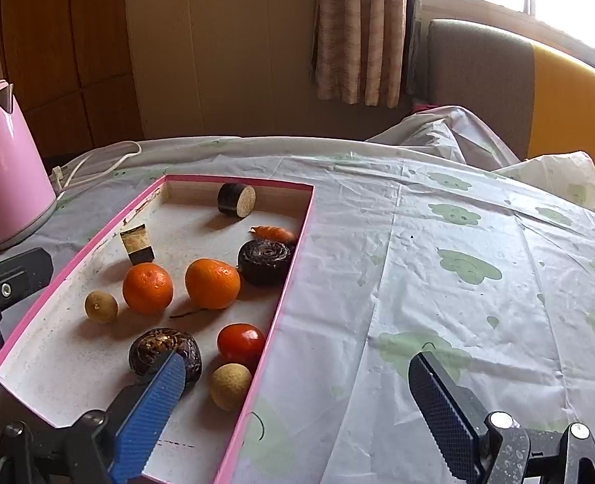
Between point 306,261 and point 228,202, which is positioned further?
point 228,202

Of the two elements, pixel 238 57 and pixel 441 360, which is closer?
pixel 441 360

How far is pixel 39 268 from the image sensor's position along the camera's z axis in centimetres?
10.6

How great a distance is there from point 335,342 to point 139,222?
0.814ft

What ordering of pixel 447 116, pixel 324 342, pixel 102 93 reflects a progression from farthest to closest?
pixel 102 93 → pixel 447 116 → pixel 324 342

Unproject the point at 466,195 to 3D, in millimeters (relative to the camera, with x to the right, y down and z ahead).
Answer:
(230, -67, 379)

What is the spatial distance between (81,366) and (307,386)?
0.162m

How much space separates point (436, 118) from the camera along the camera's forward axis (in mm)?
712

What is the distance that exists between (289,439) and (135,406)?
10.7 centimetres

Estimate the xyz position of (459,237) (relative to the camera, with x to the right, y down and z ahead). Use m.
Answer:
(0.176, -0.007, 0.308)

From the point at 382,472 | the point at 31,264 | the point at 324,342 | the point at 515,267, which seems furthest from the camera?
the point at 515,267

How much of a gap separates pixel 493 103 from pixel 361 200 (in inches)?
33.79

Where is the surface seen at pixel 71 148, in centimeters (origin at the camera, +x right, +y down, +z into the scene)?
(-102.7, -45.2, 110.9)

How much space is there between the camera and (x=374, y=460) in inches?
5.30

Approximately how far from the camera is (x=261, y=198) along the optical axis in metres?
0.344

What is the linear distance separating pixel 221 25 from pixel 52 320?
1.439m

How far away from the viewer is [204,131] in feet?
4.929

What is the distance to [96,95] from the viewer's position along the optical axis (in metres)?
1.181

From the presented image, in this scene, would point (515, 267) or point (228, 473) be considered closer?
point (228, 473)

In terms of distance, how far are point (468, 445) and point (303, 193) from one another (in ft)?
0.974

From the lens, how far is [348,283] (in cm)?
25.3

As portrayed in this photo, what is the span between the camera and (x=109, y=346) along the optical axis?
7.44 inches

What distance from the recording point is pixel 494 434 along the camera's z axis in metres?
0.058
